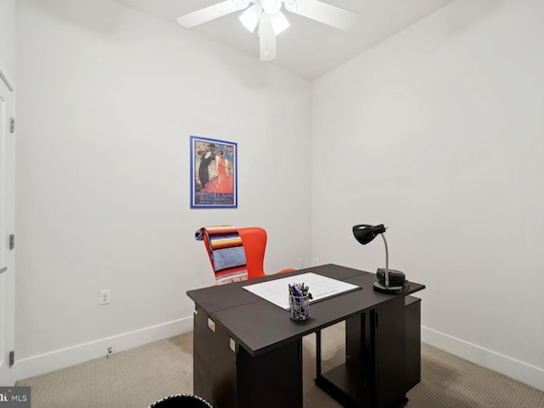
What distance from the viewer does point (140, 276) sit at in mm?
2404

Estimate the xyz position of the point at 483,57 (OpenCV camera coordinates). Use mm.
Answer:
(1699, -1176, 2100)

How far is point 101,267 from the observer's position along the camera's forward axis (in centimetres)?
222

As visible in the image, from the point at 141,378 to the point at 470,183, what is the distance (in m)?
3.00

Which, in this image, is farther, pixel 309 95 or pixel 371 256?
pixel 309 95

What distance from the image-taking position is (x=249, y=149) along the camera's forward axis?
3121 mm

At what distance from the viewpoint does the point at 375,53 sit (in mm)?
2896

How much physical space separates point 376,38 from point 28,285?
3.86 m

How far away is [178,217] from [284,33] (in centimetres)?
220

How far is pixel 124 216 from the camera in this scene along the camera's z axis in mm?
2331

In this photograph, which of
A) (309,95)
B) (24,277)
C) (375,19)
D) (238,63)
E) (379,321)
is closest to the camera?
(379,321)

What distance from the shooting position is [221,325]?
1.16m

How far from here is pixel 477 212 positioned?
2.13 metres

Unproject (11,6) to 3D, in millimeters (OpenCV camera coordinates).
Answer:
(-1815, -1382, 1808)

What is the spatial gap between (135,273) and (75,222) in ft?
2.17

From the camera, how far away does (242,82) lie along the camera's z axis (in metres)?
3.07

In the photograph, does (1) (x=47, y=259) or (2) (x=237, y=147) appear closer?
(1) (x=47, y=259)

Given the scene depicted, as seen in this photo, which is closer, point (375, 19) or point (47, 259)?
point (47, 259)

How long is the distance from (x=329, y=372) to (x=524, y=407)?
3.93 feet

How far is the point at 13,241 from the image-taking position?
1801 millimetres

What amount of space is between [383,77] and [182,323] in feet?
10.9

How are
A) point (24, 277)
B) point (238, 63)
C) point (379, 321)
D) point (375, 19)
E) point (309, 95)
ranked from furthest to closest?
1. point (309, 95)
2. point (238, 63)
3. point (375, 19)
4. point (24, 277)
5. point (379, 321)

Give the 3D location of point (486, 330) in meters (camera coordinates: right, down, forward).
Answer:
(1.71, 1.00, 2.08)
